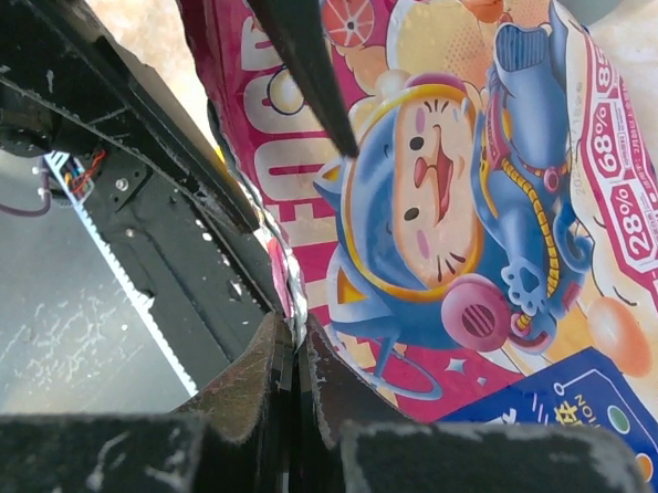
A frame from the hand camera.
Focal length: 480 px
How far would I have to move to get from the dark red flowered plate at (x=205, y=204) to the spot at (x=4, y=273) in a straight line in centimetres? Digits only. Not visible
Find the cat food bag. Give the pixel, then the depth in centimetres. (x=458, y=208), 19.0cm
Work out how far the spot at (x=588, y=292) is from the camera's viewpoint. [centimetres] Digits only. 22.0
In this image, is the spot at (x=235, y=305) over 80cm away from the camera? No
